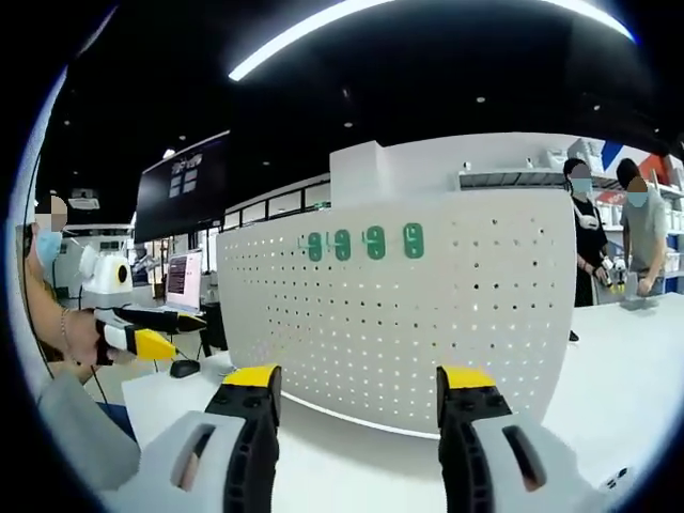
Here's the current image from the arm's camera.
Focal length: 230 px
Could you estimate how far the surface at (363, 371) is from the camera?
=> Close to 323 millimeters.
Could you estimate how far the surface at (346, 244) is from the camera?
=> Close to 323 millimeters.
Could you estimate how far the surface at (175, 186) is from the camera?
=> Close to 638 millimeters.
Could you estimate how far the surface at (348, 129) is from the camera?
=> Close to 2658 millimeters.
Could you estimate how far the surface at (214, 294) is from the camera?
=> Close to 2861 millimeters.
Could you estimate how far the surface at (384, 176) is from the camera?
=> Close to 2806 millimeters.
